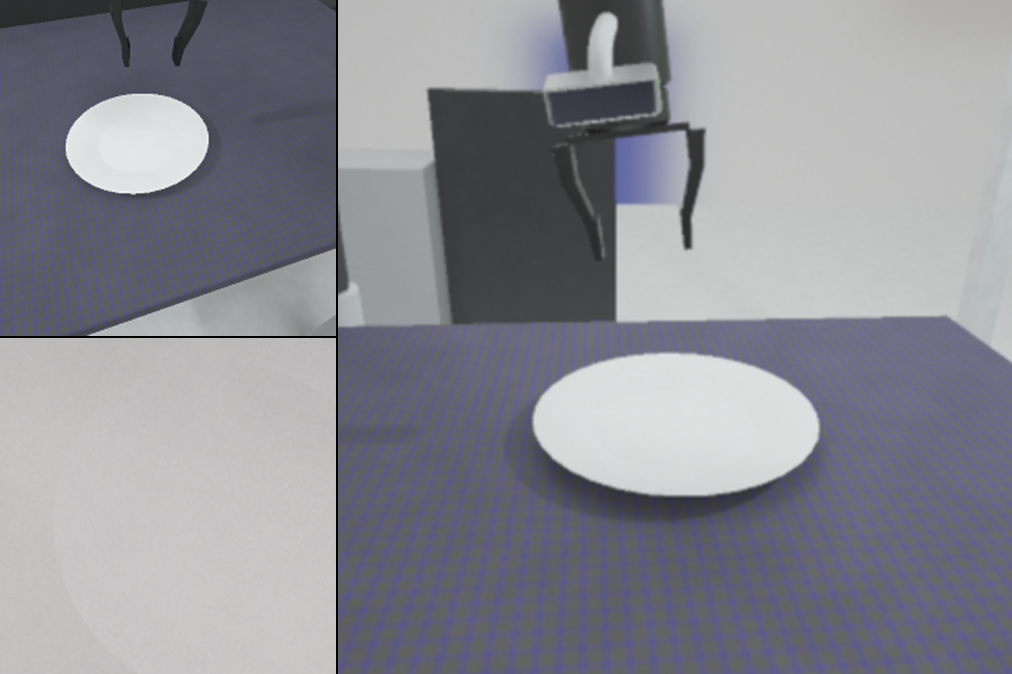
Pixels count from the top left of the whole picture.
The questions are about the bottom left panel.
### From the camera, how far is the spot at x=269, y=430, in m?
0.263 m

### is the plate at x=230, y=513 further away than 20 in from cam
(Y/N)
N

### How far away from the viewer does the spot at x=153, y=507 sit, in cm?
28.2 cm

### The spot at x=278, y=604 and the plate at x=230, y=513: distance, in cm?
4.2 cm

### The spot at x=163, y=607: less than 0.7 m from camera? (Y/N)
Y

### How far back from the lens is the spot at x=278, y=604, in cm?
27.6 cm

